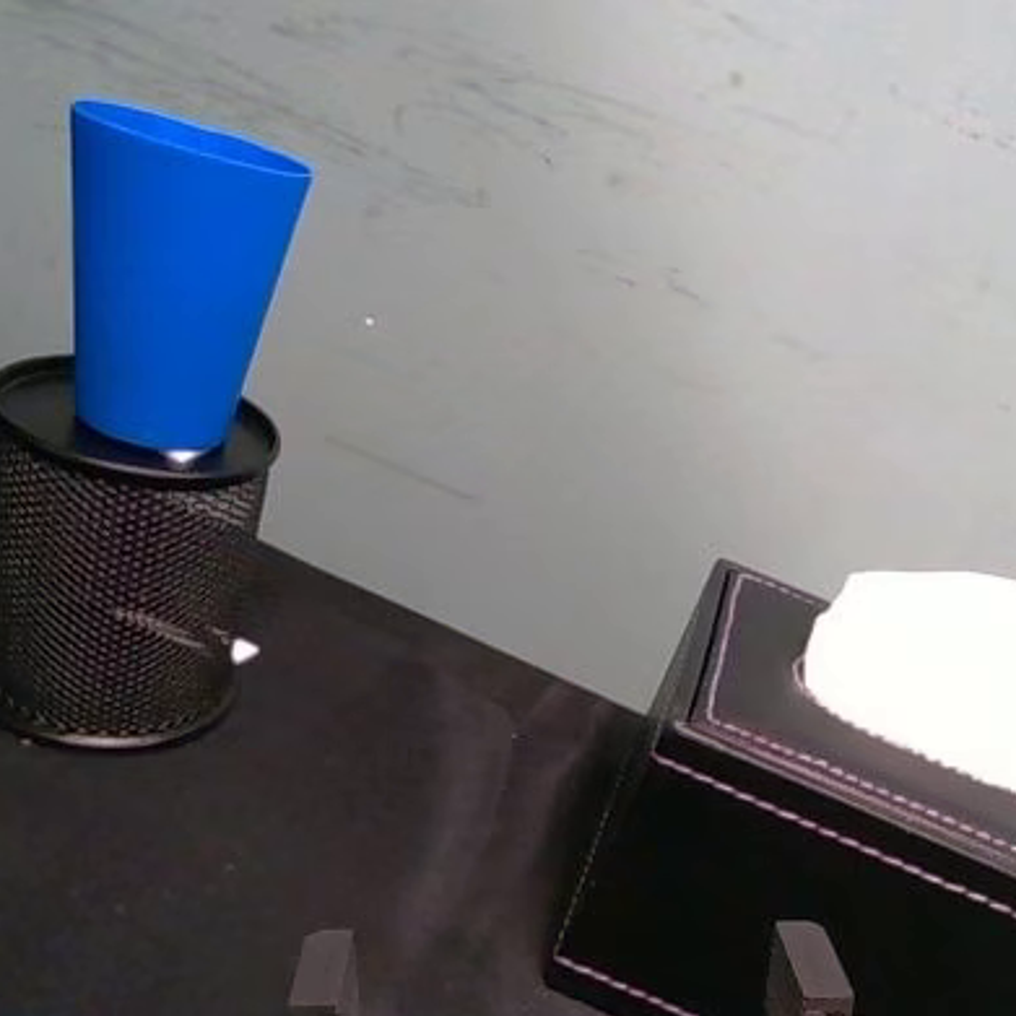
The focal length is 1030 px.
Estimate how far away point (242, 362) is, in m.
0.29
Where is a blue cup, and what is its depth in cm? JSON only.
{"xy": [188, 209], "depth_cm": 25.2}
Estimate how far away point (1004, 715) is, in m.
0.28
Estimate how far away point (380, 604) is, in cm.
44.9
